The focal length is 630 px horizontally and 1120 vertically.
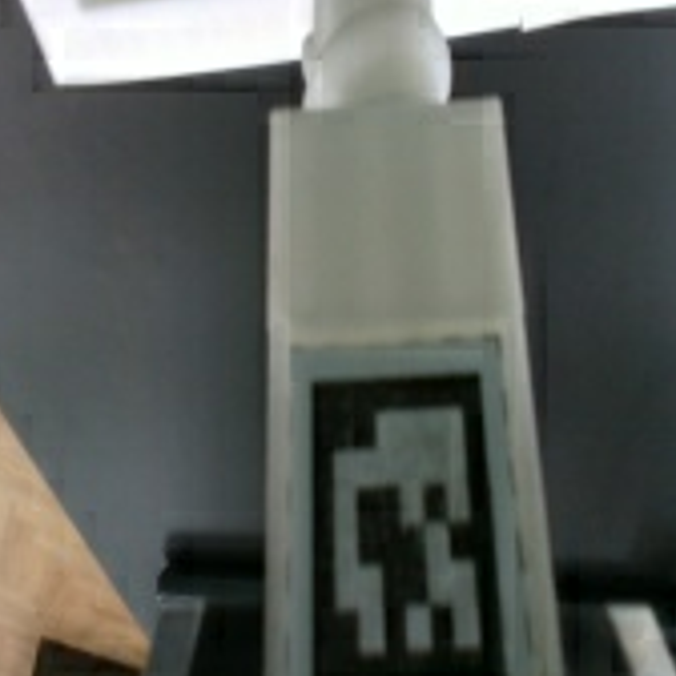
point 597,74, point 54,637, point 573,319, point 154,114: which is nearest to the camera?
point 597,74

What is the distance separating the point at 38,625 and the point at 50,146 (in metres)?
1.89

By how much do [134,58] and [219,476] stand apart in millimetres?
245

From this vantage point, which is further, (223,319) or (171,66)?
(223,319)

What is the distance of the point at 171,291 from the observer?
1.148 feet

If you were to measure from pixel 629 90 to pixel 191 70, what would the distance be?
6.77 inches

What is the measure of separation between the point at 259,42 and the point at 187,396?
20.6 centimetres

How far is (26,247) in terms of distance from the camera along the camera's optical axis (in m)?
0.34

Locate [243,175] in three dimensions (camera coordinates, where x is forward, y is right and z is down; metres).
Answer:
(0.299, -0.044, -0.043)

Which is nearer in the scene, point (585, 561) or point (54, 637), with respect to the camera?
point (585, 561)

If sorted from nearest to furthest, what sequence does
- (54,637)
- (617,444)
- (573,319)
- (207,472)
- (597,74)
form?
(597,74)
(573,319)
(617,444)
(207,472)
(54,637)

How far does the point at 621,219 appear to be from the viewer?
28.7cm

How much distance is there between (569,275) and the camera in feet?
1.01

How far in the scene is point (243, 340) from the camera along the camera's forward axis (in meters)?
0.37

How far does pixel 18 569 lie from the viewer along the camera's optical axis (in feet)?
5.86

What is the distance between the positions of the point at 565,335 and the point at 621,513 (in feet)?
0.42

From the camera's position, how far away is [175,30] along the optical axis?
0.22 meters

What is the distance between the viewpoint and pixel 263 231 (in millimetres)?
318

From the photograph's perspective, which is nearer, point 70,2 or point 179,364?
point 70,2

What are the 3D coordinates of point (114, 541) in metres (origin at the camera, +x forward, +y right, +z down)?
(0.521, -0.179, 0.092)

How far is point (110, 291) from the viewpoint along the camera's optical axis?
355 mm

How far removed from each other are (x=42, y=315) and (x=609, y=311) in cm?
31.2

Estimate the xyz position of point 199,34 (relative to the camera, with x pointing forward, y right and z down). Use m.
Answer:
(0.224, -0.049, -0.060)
